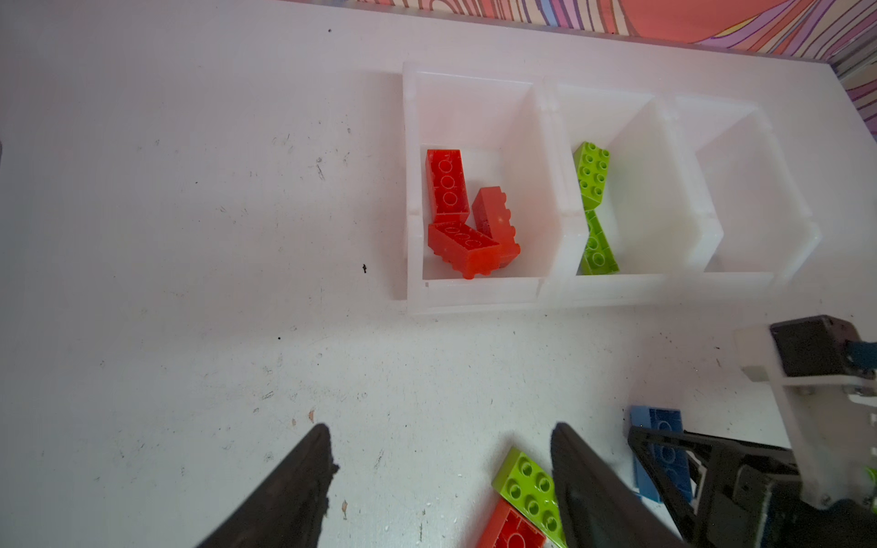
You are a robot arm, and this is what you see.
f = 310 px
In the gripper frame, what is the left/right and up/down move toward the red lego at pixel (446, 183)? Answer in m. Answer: right: 0.008, up: 0.025
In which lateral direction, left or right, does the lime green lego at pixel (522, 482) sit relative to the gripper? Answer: right
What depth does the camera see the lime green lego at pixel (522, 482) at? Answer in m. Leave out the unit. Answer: 0.224
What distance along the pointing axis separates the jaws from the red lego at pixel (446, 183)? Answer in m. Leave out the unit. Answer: 0.230
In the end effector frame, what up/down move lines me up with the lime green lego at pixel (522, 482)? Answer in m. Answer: down: 0.143
